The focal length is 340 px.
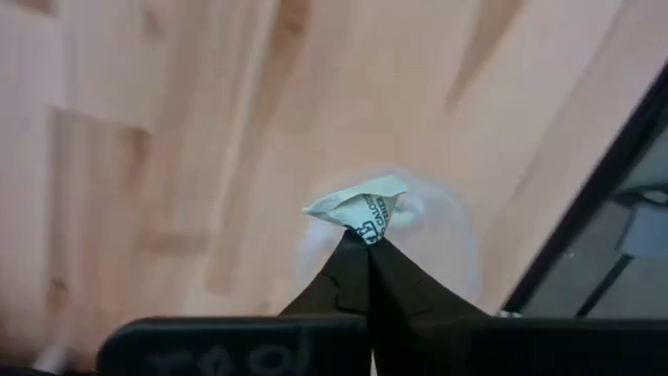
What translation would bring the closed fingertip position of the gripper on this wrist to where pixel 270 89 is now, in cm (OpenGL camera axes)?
(-4.8, 7.7, -8.4)

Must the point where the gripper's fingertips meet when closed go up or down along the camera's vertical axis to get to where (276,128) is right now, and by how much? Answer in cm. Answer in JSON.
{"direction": "up", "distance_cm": 5.6}

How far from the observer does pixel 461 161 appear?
0.779 feet

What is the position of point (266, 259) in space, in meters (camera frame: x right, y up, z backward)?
(-0.049, -0.048, -0.238)

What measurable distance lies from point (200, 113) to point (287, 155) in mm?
55

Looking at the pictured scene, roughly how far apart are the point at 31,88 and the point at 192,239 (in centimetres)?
11.5

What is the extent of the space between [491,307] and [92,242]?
0.315 meters

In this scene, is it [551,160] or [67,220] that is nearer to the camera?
[67,220]

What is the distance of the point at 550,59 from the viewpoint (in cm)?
22.0

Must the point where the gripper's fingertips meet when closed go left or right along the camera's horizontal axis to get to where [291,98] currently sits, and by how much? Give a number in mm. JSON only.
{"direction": "left", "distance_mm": 36}

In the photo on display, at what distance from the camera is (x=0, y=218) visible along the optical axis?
191mm

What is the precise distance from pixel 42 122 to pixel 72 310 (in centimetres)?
12.7

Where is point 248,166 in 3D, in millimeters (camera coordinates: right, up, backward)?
(-54, 15, -209)

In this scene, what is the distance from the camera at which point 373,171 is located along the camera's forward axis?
0.226m

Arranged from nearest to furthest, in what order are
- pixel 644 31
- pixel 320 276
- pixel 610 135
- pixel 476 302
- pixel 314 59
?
1. pixel 320 276
2. pixel 314 59
3. pixel 644 31
4. pixel 610 135
5. pixel 476 302

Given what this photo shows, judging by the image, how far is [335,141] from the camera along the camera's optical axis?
213 mm

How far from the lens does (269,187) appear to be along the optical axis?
0.217 meters

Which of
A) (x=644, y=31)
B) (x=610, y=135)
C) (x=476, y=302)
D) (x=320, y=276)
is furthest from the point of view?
(x=476, y=302)

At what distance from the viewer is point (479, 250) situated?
0.274 meters

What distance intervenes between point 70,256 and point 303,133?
16.4 cm

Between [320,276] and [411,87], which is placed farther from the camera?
[411,87]

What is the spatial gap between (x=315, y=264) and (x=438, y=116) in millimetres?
134

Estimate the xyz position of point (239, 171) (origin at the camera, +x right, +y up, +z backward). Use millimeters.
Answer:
(-60, 12, -209)

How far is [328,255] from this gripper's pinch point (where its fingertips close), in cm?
14.1

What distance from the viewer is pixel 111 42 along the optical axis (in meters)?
0.169

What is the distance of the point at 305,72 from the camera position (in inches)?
7.61
